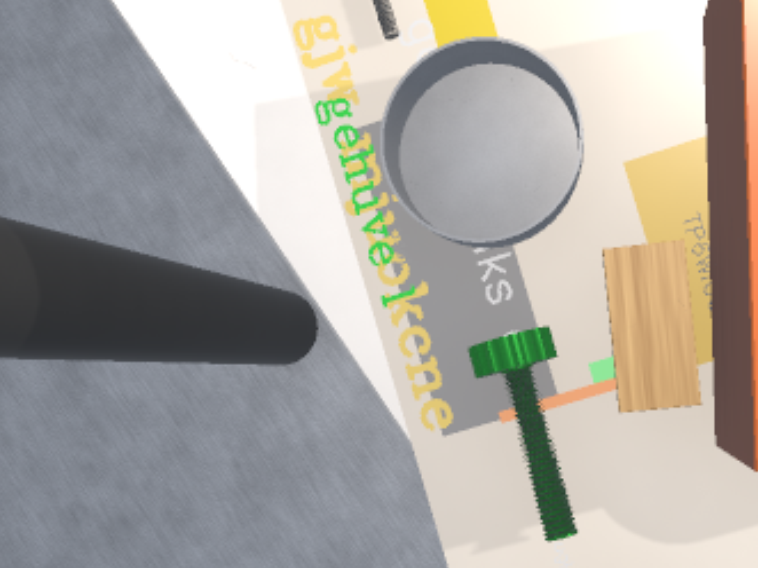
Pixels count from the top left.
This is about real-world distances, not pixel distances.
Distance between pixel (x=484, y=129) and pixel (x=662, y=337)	129 mm
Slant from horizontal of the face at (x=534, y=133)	0 deg
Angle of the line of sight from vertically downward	14 deg
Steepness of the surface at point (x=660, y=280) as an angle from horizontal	0 deg
